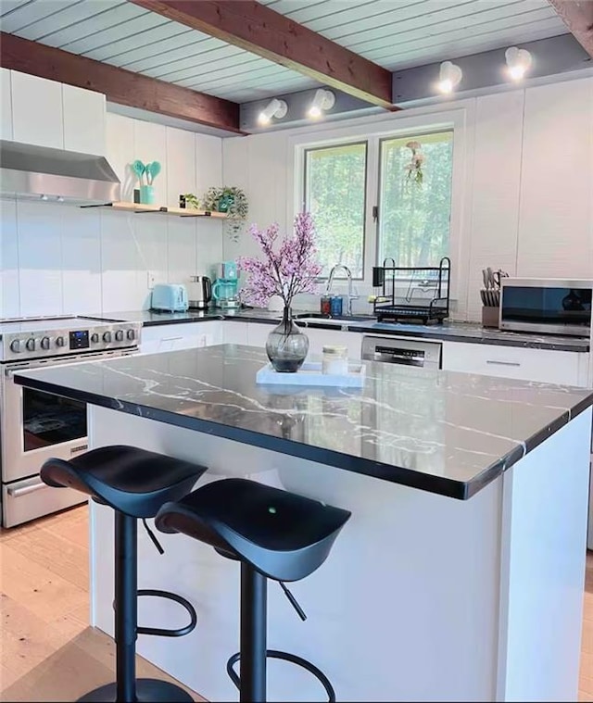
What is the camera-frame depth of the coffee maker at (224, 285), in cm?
474.2
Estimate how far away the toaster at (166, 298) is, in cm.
425.8
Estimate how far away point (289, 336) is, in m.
1.904
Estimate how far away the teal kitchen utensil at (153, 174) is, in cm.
421.5
